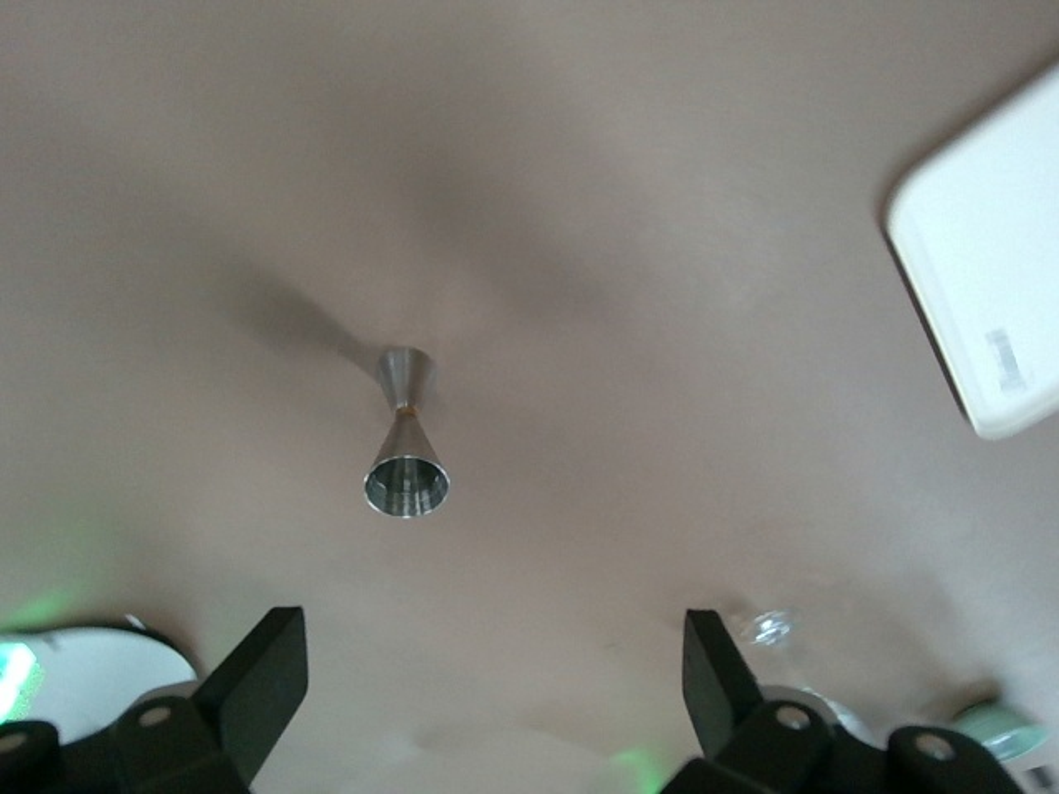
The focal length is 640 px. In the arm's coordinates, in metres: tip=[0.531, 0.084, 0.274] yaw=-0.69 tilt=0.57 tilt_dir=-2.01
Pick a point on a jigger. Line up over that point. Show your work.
Jigger: at (406, 455)
Where the gripper would land: (438, 234)
Gap right in the image: about -0.033 m
Gap up in the image: about -0.083 m
Image right, in the arm's axes = (cos(yaw), sin(yaw)) = (cos(-0.69), sin(-0.69)) = (0.771, -0.637)
Image up, in the arm's axes = (-sin(yaw), cos(yaw)) = (0.637, 0.771)
Move = gap right * image right + gap up * image up = -0.033 * (0.771, -0.637) + (-0.083) * (0.637, 0.771) = (-0.078, -0.043) m
Goal = tip + move = (0.531, 0.084) + (-0.078, -0.043) = (0.453, 0.041) m
Distance to move = sqrt((-0.078)^2 + (-0.043)^2) = 0.089 m
Lined up before the move (within 0.02 m)? 0.089 >= 0.02, so no
